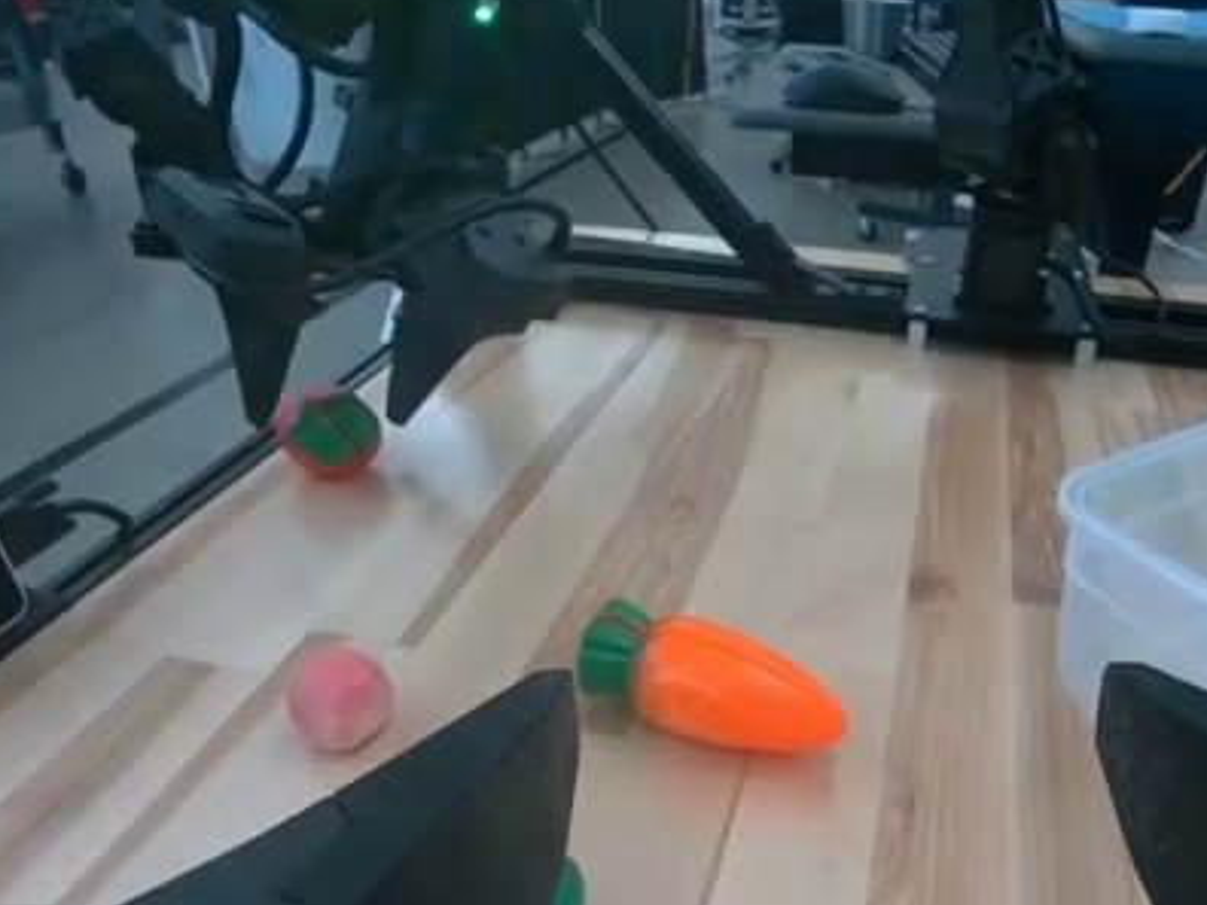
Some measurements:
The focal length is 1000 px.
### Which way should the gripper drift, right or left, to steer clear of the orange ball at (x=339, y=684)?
Right

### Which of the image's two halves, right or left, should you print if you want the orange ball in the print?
Left

